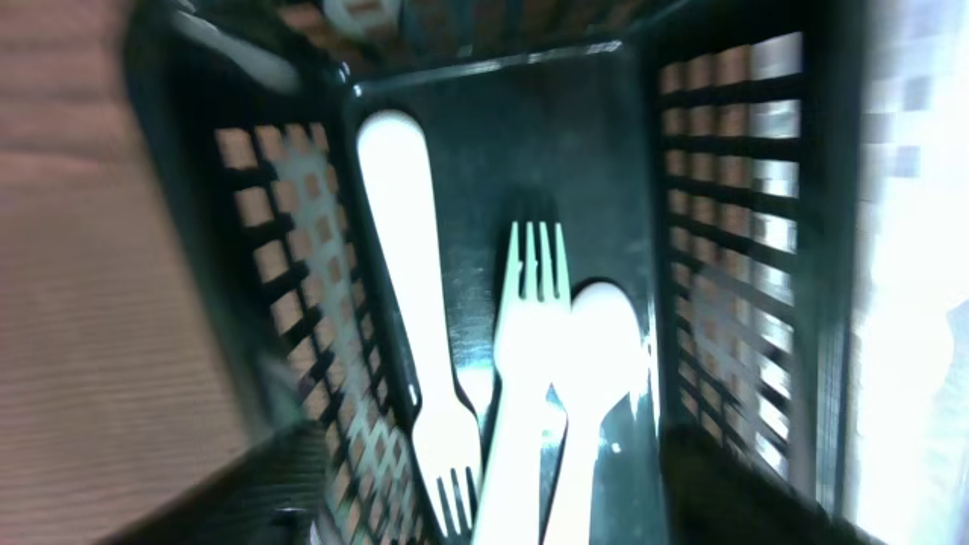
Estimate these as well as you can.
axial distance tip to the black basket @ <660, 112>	9 cm
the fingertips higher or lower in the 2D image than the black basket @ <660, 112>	lower
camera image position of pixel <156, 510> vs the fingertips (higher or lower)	lower
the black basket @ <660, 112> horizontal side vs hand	right
